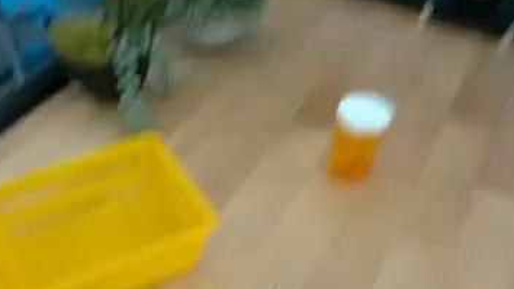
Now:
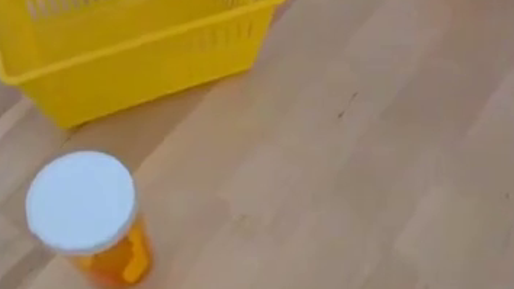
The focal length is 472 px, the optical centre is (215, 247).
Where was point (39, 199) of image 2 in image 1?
out of view
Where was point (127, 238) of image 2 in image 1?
out of view
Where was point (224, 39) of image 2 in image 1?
[172, 255]
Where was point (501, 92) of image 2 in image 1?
[385, 269]
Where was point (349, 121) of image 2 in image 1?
out of view
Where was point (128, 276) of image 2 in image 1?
out of view
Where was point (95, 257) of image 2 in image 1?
out of view
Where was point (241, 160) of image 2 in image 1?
out of view
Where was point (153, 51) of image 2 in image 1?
[118, 271]
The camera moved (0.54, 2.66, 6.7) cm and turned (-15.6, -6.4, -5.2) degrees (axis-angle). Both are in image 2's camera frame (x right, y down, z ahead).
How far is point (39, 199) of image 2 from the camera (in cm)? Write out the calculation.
In image 1: out of view, so can't triangulate
Depth by eye ≈ 18.5 cm
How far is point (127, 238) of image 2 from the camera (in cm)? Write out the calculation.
In image 1: out of view, so can't triangulate
Depth by eye ≈ 19.0 cm
